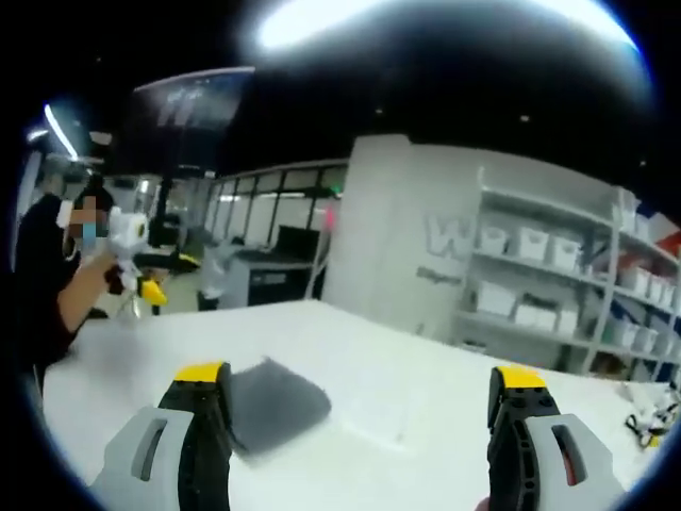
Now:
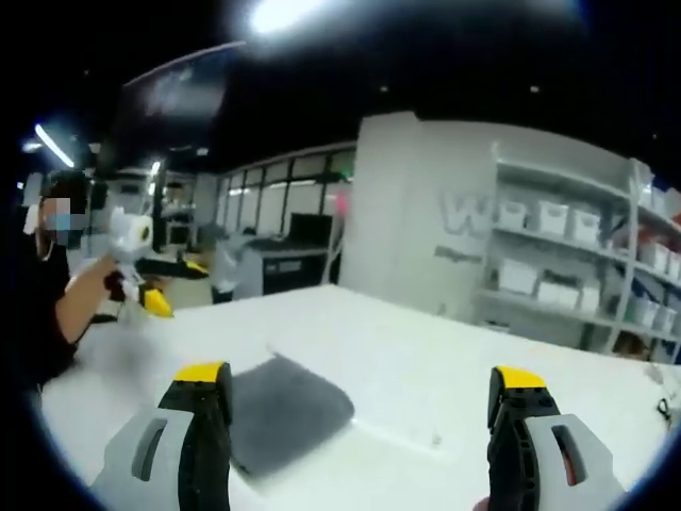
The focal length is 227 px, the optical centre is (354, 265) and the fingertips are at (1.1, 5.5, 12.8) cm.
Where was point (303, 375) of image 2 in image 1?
[289, 375]
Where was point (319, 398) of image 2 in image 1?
[303, 395]
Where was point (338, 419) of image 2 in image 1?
[318, 413]
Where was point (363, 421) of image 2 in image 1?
[339, 416]
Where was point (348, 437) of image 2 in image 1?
[326, 428]
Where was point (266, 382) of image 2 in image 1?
[259, 380]
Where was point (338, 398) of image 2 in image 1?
[319, 396]
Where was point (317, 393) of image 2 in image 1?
[301, 390]
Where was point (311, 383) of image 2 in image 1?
[295, 382]
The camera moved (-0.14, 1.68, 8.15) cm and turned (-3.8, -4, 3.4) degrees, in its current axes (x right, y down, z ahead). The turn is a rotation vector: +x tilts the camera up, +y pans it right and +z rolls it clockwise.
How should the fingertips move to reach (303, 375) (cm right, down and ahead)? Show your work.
In image 1: (289, 375)
Lens distortion: too large to triangulate
Depth by eye ≈ 32.5 cm
Right of the camera ≈ -8.1 cm
Down from the camera ≈ 17.4 cm
From the fingertips = (right, down, depth) - fingertips = (-8.1, 17.4, 32.5) - (1.1, 5.5, 12.8) = (-9.2, 11.9, 19.7) cm
Between the fingers? no
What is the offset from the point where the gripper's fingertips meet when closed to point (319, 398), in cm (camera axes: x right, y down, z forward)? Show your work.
In image 1: (303, 395)
Lens distortion: too large to triangulate
Depth by eye ≈ 28.6 cm
Right of the camera ≈ -5.1 cm
Down from the camera ≈ 19.3 cm
From the fingertips = (right, down, depth) - fingertips = (-5.1, 19.3, 28.6) - (1.1, 5.5, 12.8) = (-6.2, 13.8, 15.8) cm
Between the fingers? no
